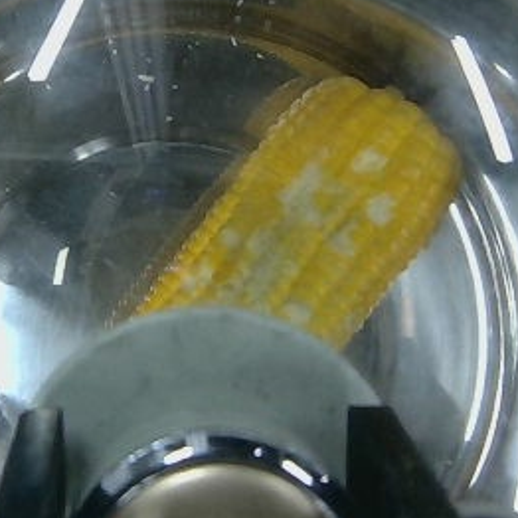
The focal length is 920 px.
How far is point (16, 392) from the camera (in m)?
0.284
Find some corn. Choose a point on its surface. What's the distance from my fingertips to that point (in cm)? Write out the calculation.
Where the fingertips would meet: pixel (204, 457), depth ≈ 16.0 cm
Corn: pixel (345, 186), depth ≈ 23.0 cm
Forward = object depth − fingertip depth = 23.0 − 16.0 = 7.0 cm
Right of the fingertips ≈ 4.0 cm
Down from the fingertips ≈ -4.3 cm
Total distance = √(forward² + right² + down²) = √(7.0² + 4.0² + (-4.3)²) = 9.1 cm
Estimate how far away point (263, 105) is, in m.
0.269
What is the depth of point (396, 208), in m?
0.229
